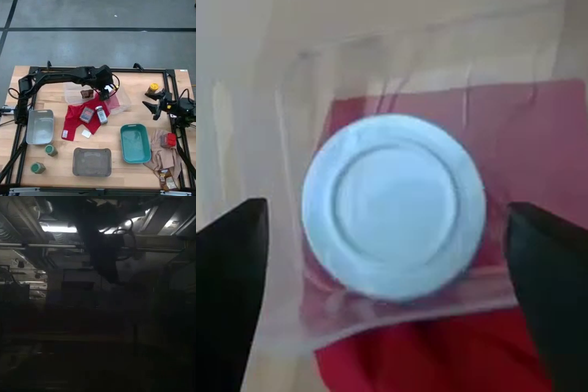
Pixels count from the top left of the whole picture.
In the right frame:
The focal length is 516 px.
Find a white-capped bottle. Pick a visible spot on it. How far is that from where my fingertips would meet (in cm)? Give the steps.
Where the fingertips would meet: pixel (374, 227), depth ≈ 11.0 cm
White-capped bottle: pixel (390, 207), depth ≈ 12.5 cm
Forward = object depth - fingertip depth = 12.5 - 11.0 = 1.5 cm
Right of the fingertips ≈ 0.5 cm
Down from the fingertips ≈ -0.2 cm
Total distance = √(forward² + right² + down²) = √(1.5² + 0.5² + (-0.2)²) = 1.6 cm
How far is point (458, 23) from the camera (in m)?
0.251
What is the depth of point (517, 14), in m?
0.247
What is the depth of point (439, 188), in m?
0.124
